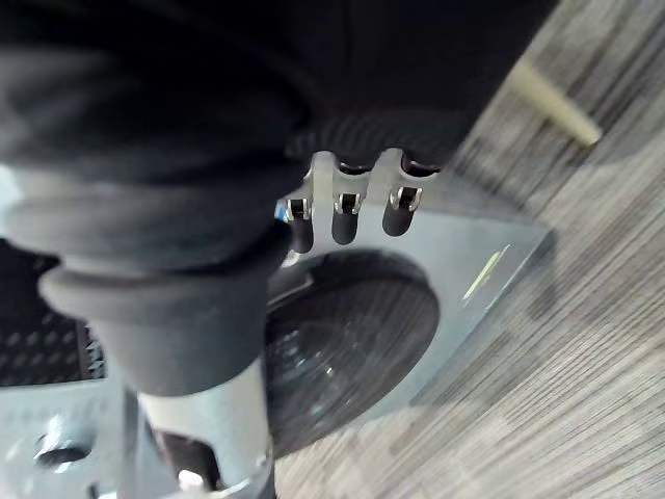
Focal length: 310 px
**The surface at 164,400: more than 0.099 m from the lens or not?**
No

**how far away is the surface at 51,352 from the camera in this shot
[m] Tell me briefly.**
I'd estimate 0.259 m.

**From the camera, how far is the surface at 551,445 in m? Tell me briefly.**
About 0.633 m from the camera.

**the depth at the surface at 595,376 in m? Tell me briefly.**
It's about 0.566 m away.

